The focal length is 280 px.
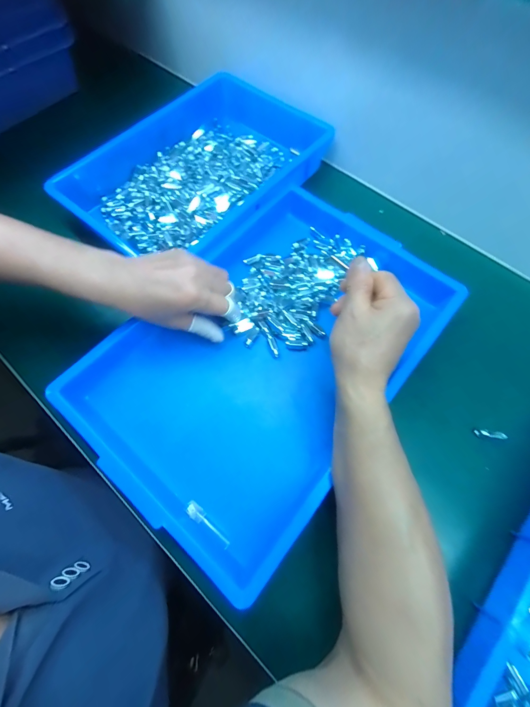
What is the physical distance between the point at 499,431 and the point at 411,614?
23.1 cm

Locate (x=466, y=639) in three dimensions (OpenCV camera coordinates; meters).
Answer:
(0.185, 0.262, 0.260)

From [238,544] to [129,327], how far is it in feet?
0.842

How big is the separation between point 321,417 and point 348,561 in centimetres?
13.3

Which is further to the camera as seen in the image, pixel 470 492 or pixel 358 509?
pixel 470 492

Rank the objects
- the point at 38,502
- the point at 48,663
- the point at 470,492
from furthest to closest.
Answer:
the point at 470,492
the point at 38,502
the point at 48,663

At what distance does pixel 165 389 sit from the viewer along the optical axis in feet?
1.131

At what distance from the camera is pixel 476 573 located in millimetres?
290

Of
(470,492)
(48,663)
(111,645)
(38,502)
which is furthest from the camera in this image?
(470,492)

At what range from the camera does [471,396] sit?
353mm

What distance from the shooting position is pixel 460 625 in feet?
0.896

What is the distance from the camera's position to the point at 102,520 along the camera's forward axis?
0.296 metres

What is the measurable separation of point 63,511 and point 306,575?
0.242 metres

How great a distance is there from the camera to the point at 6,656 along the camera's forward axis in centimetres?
15.3

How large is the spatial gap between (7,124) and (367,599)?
0.855m

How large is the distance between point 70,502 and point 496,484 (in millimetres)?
453

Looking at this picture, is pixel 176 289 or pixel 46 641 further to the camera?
pixel 176 289

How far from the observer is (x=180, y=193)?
41.9 cm

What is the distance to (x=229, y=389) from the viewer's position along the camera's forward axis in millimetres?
353

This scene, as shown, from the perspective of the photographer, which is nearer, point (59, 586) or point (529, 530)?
point (59, 586)

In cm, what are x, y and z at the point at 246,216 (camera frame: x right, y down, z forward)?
(-2.5, -18.6, 38.4)

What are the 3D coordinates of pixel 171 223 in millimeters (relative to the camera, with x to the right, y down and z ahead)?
(-136, -187, 409)

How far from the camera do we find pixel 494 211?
465 mm
